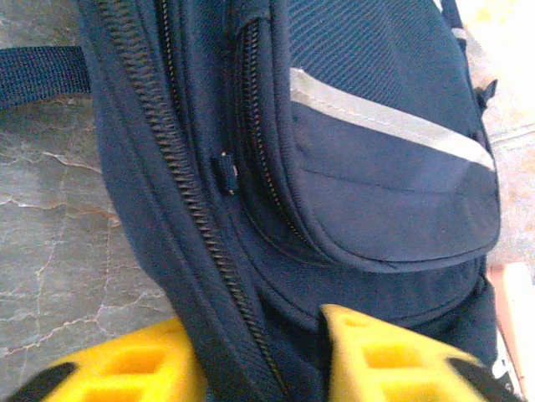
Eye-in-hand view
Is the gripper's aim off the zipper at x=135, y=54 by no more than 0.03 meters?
no
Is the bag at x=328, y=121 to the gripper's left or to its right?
right
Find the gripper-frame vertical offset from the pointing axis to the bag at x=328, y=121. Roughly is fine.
up by 4 centimeters
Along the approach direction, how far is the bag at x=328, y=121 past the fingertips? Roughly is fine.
about 7 centimeters
